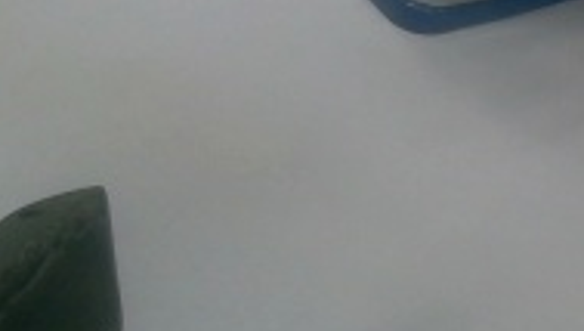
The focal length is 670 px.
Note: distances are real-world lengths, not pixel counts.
What is the distance between the spot at (261, 190) and the spot at (159, 91), measured point to point? A rough figure will do. Write numbers in words.
Five centimetres
For this image, determine the depth of the spot at (579, 57). A rough figure will do. Write numbers in words.
Twenty-six centimetres
Next, the distance between the spot at (560, 4) and the spot at (579, 57). A rough figure will do. Write numbers in words.
Four centimetres
Can you tell if the spot at (356, 75) is closer to the camera than the spot at (359, 298)? (yes/no)
No
